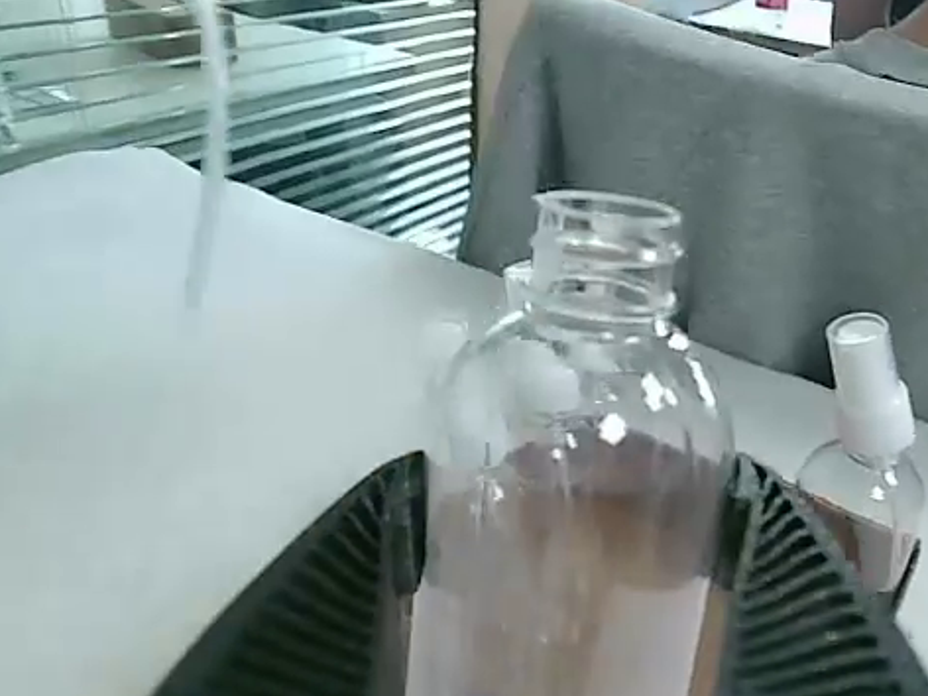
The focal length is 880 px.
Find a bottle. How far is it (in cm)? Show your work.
Pixel: (582, 459)
Edges: (432, 494), (717, 527)
Size in the image = √((717 - 432)² + (527 - 494)²) = 287 px
Real size ≈ 4.2 cm
Depth = focal length · real size / size in the image = 880 · 4.2 / 287 = 12.9 cm
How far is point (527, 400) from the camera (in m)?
0.122
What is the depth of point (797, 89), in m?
0.465
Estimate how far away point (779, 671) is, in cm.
8.7
